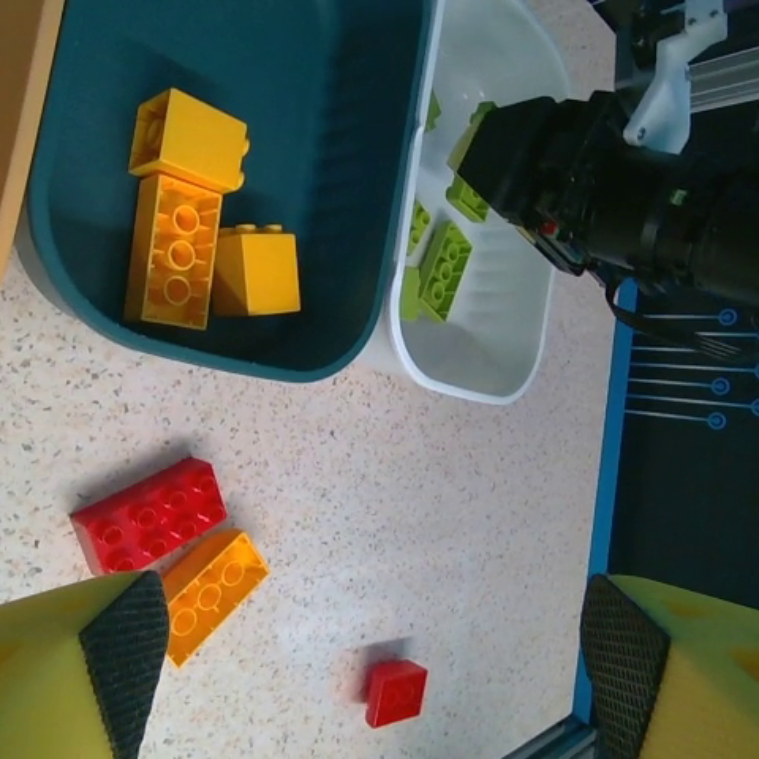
Prompt: What is the length of the adjoining orange-yellow brick at [177, 222] at its widest or tallest, whichever is longer?
Response: 2.5 in.

Prompt: How far is the adjoining orange-yellow brick at [177, 222] from where the picture was taken?
Response: 10.9 in.

Prompt: Width across the adjoining orange-yellow brick at [177, 222], please.
Response: 1.4 in.

